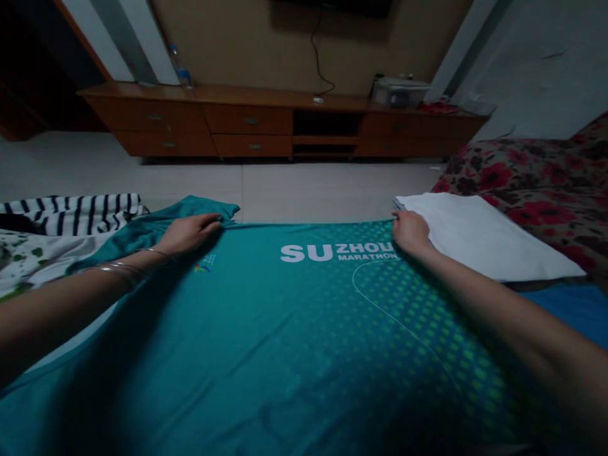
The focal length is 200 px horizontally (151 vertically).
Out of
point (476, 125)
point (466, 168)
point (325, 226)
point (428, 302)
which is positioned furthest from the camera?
point (476, 125)

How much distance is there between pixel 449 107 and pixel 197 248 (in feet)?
7.05

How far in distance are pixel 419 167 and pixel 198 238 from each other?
1907 mm

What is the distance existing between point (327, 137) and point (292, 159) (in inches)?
13.08

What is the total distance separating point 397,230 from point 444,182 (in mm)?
854

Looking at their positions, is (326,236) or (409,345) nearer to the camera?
(409,345)

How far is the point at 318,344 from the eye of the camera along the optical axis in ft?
0.88

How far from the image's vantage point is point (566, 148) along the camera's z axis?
0.78 metres

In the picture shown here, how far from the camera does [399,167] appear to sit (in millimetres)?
1683

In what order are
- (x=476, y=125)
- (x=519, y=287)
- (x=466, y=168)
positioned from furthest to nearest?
(x=476, y=125), (x=466, y=168), (x=519, y=287)

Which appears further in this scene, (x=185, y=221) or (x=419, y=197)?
(x=419, y=197)

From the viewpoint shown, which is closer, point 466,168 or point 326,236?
point 326,236

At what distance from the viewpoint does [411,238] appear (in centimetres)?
35.3

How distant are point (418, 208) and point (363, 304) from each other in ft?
1.21

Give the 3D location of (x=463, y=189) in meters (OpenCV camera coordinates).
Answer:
(0.732, -0.232, 0.856)

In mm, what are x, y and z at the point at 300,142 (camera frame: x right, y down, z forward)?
(-14, -789, 1416)

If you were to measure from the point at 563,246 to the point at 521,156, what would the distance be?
49.4 cm

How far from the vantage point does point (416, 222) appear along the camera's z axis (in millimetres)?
371

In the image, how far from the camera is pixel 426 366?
0.25 m

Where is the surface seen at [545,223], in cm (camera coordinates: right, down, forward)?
(80.4, -2.2, 58.9)

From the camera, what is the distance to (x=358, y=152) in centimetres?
152.3

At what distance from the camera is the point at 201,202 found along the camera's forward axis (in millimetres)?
514

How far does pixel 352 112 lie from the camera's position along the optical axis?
1331mm
